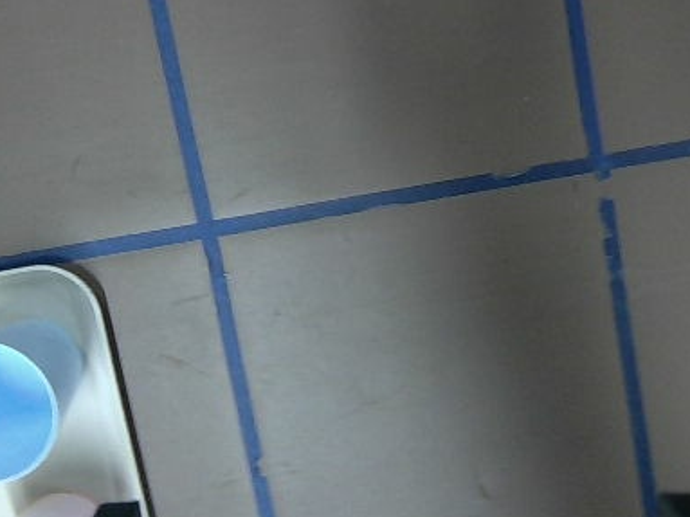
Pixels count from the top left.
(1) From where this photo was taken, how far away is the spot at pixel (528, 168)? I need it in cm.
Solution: 50.1 cm
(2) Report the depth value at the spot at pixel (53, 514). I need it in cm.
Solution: 49.4 cm
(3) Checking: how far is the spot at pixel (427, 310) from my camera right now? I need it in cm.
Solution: 51.6 cm
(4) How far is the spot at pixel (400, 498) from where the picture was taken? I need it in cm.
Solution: 53.8 cm
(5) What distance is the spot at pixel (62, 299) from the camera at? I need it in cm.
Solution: 50.1 cm
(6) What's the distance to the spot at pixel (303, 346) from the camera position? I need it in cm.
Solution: 51.8 cm
